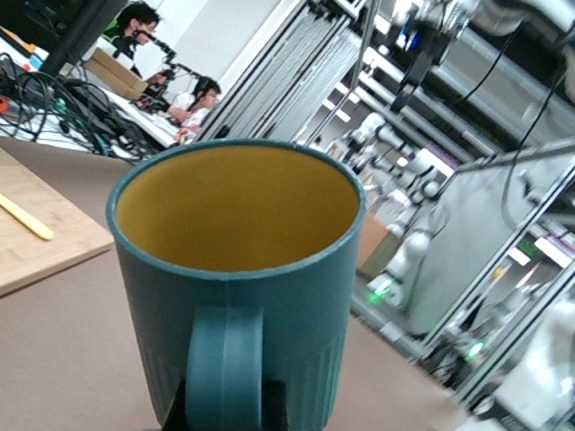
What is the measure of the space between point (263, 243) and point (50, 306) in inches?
14.18

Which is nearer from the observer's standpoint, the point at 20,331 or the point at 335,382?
the point at 335,382

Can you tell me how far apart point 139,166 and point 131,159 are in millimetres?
1243

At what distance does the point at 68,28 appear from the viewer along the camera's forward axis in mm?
1141

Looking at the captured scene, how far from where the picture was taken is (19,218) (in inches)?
21.02

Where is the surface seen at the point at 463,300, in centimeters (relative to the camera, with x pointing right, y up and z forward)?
(68.5, -33.3, 205.0)

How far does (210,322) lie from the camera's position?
12.3cm

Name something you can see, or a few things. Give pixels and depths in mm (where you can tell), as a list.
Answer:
- cup (239, 274)
- handle (226, 383): 114 mm

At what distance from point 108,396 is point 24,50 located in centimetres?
105.5

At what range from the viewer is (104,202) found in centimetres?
85.4

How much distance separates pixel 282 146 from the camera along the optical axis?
174 millimetres

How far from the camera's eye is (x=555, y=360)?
95.8 cm

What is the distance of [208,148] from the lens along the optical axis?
172mm

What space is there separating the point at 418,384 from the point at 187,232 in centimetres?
134.7

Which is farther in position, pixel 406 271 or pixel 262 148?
pixel 406 271

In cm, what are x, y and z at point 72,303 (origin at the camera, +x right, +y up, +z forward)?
(-21.5, -8.8, 50.7)

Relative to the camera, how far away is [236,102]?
2.090 m

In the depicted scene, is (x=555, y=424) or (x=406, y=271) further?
(x=406, y=271)
